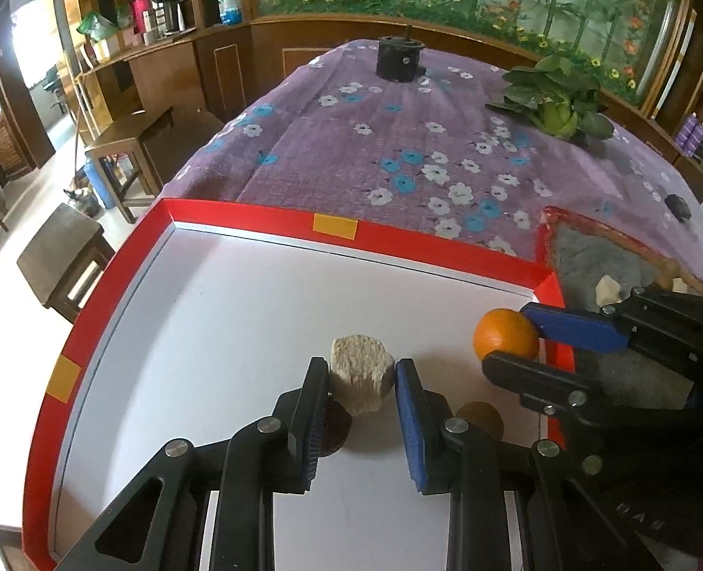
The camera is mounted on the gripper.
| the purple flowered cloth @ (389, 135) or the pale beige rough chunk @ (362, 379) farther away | The purple flowered cloth. |
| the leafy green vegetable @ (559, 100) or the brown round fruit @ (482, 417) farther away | The leafy green vegetable. |
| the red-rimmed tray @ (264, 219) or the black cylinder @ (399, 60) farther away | The black cylinder. |
